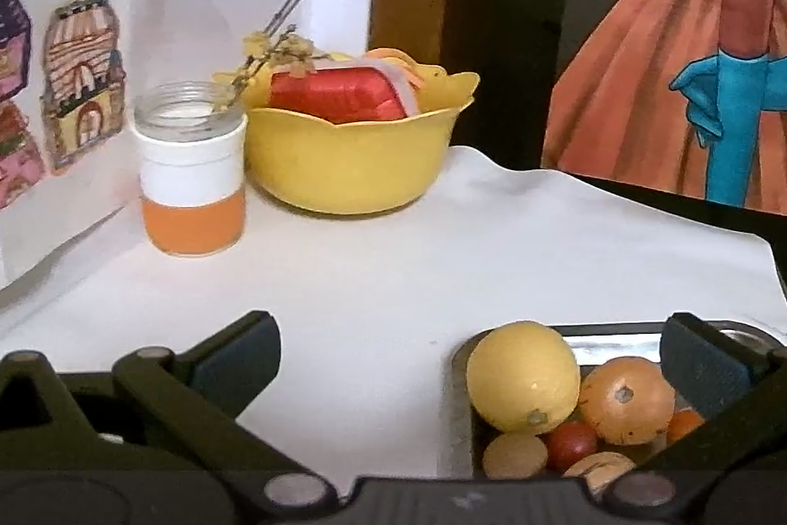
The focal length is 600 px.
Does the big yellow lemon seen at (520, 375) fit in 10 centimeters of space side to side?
Yes
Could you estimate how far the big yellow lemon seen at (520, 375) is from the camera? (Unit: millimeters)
267 millimeters
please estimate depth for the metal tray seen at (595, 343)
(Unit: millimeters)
339 millimeters
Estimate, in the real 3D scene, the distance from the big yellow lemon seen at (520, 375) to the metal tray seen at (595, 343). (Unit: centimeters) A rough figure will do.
9 centimeters
